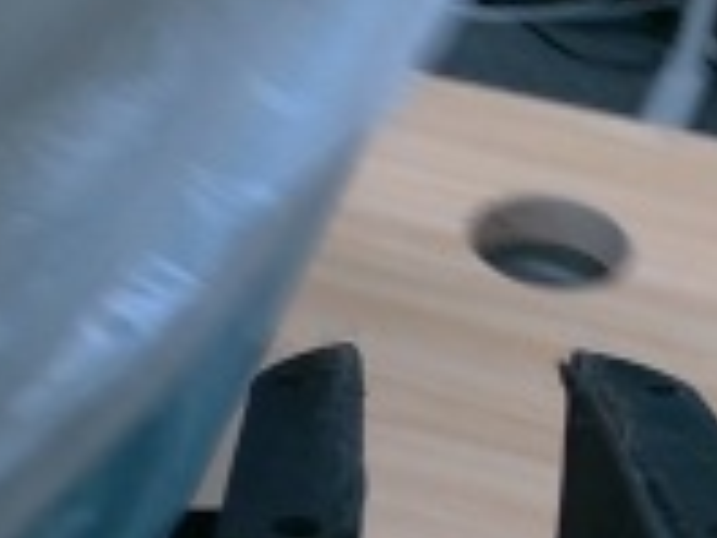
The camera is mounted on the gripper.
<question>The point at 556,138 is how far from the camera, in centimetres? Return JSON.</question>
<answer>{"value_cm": 42}</answer>
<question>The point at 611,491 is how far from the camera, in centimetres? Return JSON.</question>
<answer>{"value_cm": 9}</answer>
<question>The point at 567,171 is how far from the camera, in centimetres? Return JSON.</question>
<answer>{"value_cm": 40}</answer>
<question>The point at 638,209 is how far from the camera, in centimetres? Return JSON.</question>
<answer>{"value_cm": 38}</answer>
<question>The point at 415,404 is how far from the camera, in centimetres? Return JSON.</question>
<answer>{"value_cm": 30}</answer>
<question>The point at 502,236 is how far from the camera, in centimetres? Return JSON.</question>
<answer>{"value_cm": 37}</answer>
